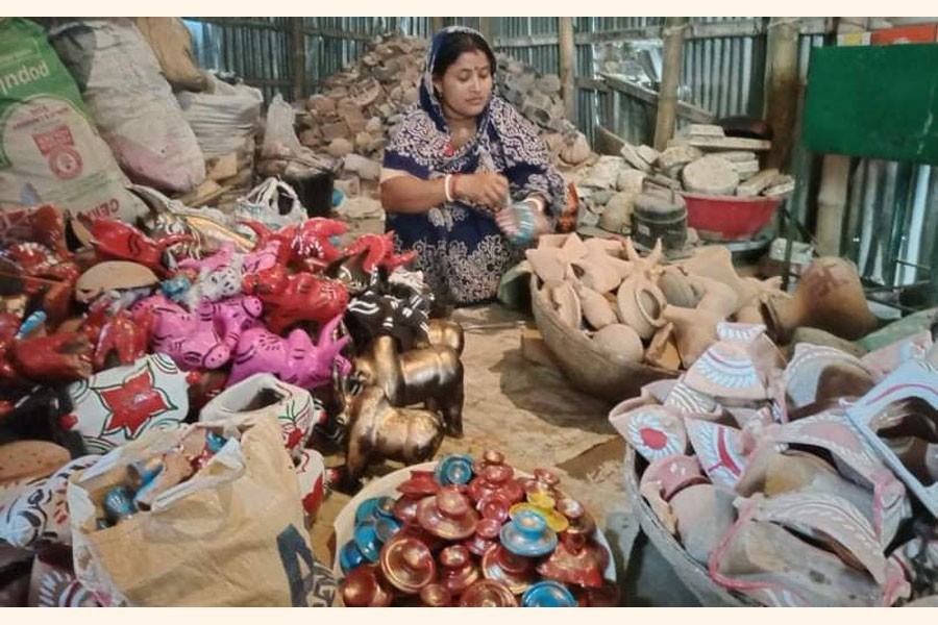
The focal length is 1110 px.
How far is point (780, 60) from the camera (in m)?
4.63
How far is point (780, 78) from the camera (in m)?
4.71
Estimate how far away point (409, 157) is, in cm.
345.4
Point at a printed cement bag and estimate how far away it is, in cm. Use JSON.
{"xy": [201, 529], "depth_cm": 174.8}
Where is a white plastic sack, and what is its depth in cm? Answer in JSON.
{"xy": [131, 101], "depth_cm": 368.6}
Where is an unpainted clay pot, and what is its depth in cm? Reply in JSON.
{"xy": [822, 303], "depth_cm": 276.9}
